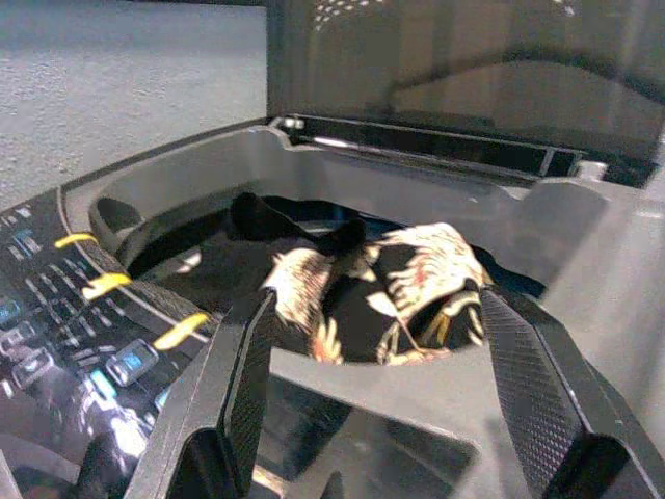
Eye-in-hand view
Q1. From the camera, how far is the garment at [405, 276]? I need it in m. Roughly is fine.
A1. ~0.34 m.

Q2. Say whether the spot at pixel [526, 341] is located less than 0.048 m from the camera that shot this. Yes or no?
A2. No.

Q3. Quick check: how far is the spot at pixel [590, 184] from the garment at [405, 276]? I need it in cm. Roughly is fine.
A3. ~15 cm.

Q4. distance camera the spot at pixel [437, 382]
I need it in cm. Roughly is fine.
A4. ~16 cm.

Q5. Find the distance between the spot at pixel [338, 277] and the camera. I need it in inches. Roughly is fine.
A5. ~14 in.

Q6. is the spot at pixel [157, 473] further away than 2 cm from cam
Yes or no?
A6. Yes.

